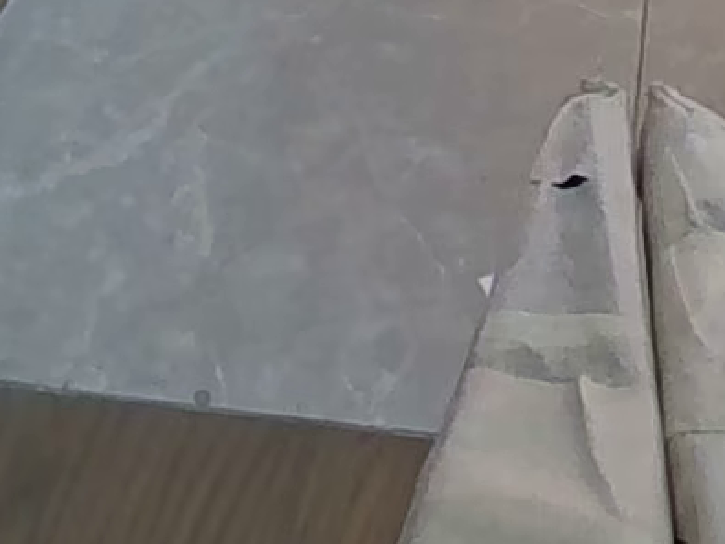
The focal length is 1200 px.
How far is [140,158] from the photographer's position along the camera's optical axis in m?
1.046

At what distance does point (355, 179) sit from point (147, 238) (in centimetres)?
17.3

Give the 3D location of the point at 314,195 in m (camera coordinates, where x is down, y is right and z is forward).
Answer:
(-0.063, -0.037, 1.001)

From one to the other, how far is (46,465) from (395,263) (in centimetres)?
29.0

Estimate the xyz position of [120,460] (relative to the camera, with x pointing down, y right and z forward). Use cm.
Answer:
(13.0, -16.4, 86.9)

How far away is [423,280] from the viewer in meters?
0.936

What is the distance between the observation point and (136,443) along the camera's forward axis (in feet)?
2.872

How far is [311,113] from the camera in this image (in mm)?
1060

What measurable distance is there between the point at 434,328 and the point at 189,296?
19.3 cm

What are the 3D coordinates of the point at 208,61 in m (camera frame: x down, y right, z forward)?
(-0.194, -0.139, 1.114)

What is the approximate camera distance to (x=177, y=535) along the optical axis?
82.9 cm

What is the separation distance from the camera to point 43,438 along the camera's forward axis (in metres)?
0.885

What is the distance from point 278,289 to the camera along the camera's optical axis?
94.6 cm

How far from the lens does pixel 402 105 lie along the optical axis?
1.055 meters

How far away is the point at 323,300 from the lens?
934 millimetres
